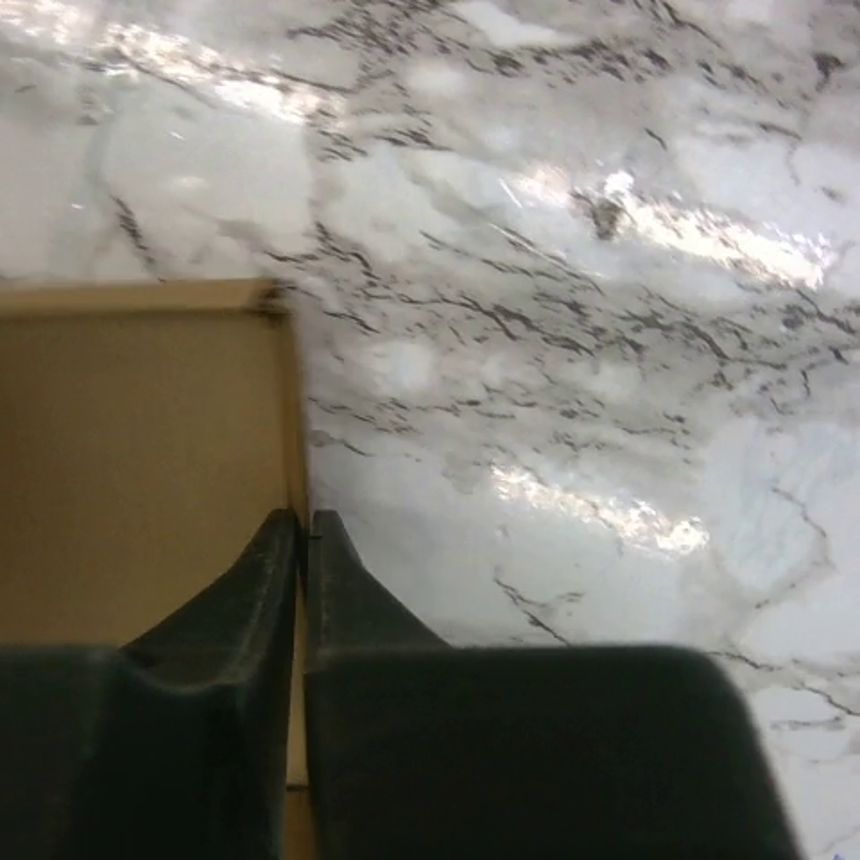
**Does the box @ column 25, row 464 lie on the left-hand or right-hand side of the gripper? Reply in plain English.**
Horizontally, the box @ column 25, row 464 is offset from the gripper to the left.

**In the approach direction, what's the distance between the fingertips and the box @ column 25, row 464? Roughly is fine. Reply in plain English.**
Only counting the approach direction, the box @ column 25, row 464 is forward of the fingertip plane by 15mm.

